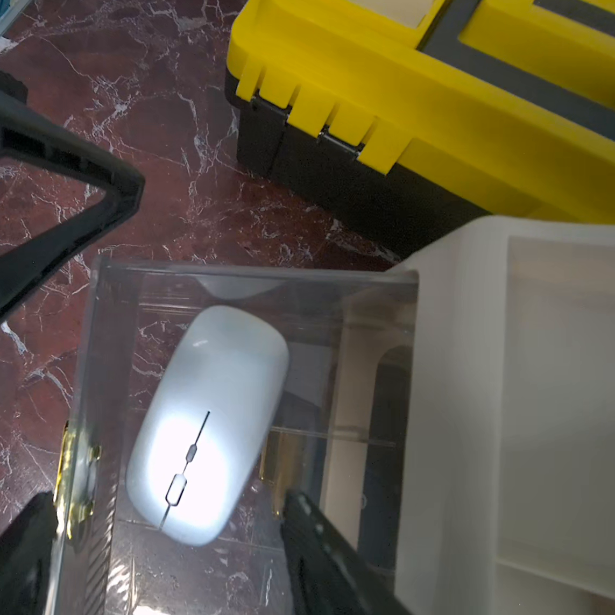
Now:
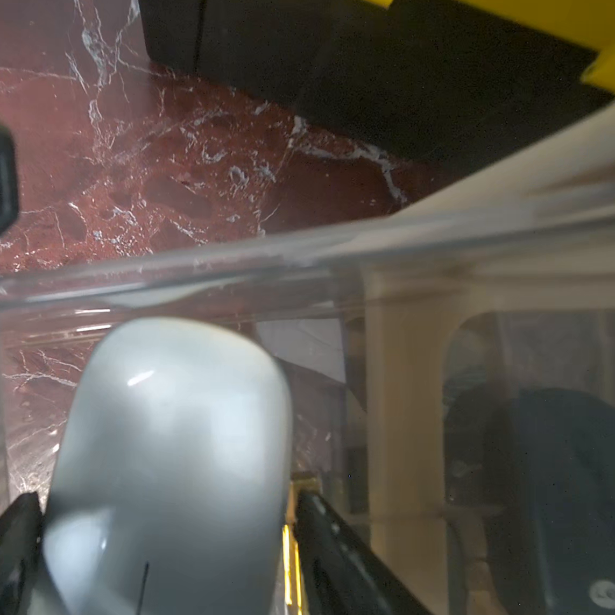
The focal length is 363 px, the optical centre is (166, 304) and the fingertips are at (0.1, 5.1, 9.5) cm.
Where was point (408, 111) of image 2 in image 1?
[415, 233]
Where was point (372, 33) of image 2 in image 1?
[380, 184]
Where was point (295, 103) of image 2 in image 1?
[335, 210]
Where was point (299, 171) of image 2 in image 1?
[331, 257]
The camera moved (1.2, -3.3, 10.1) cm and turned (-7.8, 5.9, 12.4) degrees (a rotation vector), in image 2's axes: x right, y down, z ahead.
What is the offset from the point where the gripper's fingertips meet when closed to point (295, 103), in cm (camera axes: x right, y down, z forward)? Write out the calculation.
In image 1: (335, 210)
Lens distortion: small, but non-square pixels can throw off triangulation
Estimated depth ≈ 25.6 cm
Right of the camera ≈ 9.1 cm
Down from the camera ≈ -13.2 cm
From the fingertips = (right, down, depth) − fingertips = (9.1, -13.2, 25.6) − (0.1, 5.1, 9.5) = (9.0, -18.3, 16.1) cm
Between the fingers? no
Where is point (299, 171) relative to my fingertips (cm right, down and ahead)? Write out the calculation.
In image 1: (331, 257)
Lens distortion: small
With the camera's turn undone = (331, 257) rotated by (7.8, -5.9, -12.4) degrees = (274, 178)
Disparity in x = 274 − 299 = -25 px
Pixels from centre = 274 − 166 = 108 px
Depth = (focal length × move right − pixels from centre × move ahead) ÷ disparity = (363 × 1.2 − 108 × 10.1) ÷ (-25) = (435.6 − 1090.8) ÷ (-25) = -655.2 ÷ (-25) = 26.2 cm
Right of the camera ≈ 9.6 cm
Down from the camera ≈ -8.9 cm
From the fingertips = (right, down, depth) − fingertips = (9.6, -8.9, 26.2) − (0.1, 5.1, 9.5) = (9.5, -14.0, 16.7) cm
Between the fingers? no
